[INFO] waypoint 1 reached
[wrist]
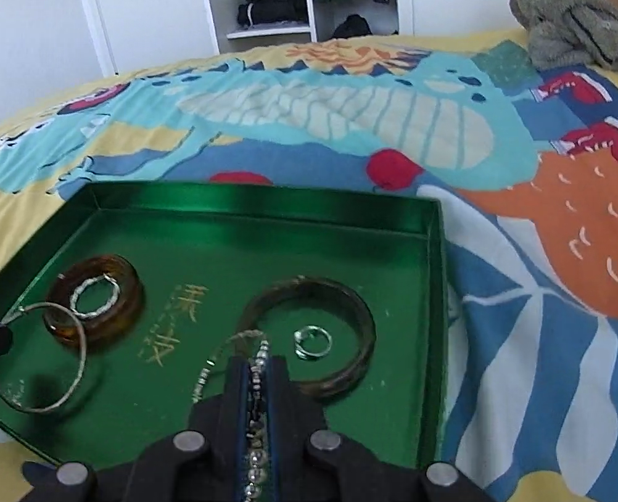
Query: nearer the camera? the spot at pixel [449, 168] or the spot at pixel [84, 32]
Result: the spot at pixel [449, 168]
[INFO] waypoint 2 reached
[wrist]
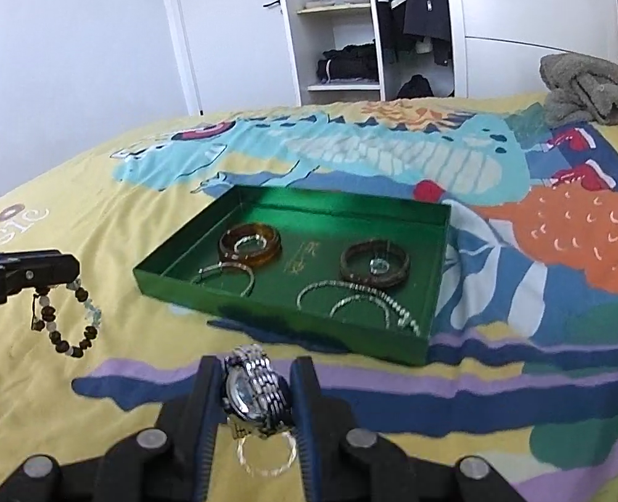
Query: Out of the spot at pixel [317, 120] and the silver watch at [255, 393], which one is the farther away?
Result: the spot at pixel [317, 120]
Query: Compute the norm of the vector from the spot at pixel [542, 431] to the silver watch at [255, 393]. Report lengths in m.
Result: 0.217 meters
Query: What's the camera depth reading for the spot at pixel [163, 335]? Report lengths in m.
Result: 0.334 meters
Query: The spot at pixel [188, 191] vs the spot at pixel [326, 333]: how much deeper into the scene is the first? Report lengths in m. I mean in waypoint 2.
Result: 0.316 meters
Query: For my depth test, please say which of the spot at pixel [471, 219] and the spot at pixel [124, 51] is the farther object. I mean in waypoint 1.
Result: the spot at pixel [124, 51]
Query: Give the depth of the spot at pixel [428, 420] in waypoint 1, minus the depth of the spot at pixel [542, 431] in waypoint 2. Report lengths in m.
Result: -0.051 meters
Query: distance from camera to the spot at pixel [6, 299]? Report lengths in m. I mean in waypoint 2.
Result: 0.138 meters
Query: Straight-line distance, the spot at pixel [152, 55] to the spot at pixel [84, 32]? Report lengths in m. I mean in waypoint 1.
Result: 0.529 meters
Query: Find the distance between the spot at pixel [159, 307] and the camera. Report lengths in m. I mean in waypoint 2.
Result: 0.368 meters
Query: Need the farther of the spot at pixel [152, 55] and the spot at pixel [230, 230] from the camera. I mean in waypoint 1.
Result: the spot at pixel [152, 55]
